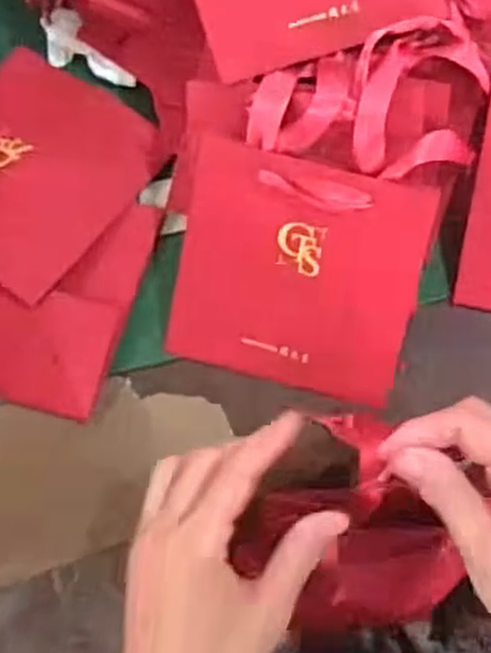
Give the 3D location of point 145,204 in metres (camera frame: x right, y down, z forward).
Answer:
(-0.064, -0.083, 0.512)

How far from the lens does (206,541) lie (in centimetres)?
35.8

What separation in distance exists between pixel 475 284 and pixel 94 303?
0.235 metres

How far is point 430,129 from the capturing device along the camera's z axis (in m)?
0.421

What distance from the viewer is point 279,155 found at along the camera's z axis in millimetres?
421

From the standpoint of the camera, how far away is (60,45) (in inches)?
21.10

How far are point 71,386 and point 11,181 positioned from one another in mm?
142

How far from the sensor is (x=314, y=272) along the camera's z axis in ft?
1.449

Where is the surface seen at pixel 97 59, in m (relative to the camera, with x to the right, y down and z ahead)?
(-0.101, -0.187, 0.531)

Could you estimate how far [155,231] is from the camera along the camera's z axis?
0.508 meters

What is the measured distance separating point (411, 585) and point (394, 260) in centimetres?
18.8

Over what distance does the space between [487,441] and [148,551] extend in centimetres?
16.4

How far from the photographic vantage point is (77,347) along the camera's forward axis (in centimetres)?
48.4

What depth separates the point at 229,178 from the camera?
433mm

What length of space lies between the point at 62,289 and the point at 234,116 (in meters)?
0.155

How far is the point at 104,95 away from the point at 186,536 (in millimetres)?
315

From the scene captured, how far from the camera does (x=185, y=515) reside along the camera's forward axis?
0.374 meters

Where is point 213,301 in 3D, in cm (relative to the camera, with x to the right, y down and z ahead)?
(-1.7, -1.7, 46.3)
